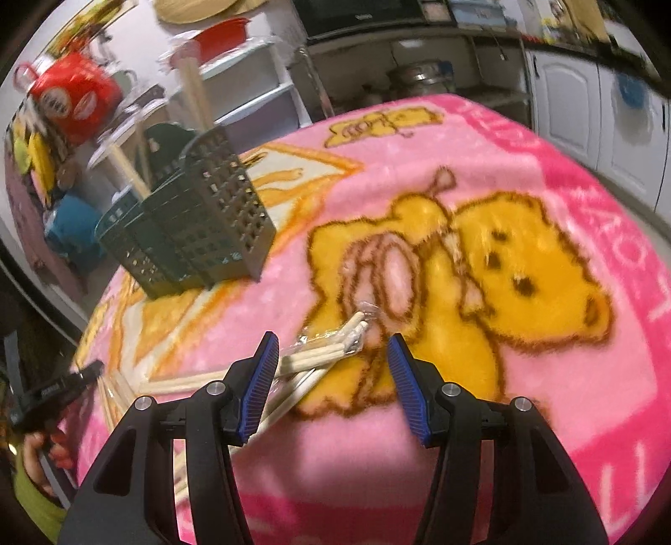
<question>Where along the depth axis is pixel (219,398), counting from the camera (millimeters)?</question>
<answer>The z-distance from the camera to pixel (219,398) is 70 millimeters.</answer>
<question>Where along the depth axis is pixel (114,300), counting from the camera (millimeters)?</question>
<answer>The z-distance from the camera to pixel (114,300) is 333 millimeters.</answer>
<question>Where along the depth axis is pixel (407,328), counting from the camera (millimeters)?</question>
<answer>The z-distance from the camera to pixel (407,328) is 136 millimeters.</answer>
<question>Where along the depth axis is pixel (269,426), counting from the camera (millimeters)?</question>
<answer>The z-distance from the camera to pixel (269,426) is 122 millimeters.</answer>
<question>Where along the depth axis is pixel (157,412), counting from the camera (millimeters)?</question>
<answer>The z-distance from the camera to pixel (157,412) is 62 millimeters.</answer>
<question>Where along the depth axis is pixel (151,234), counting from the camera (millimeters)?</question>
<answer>The z-distance from the camera to pixel (151,234) is 186 millimeters.</answer>
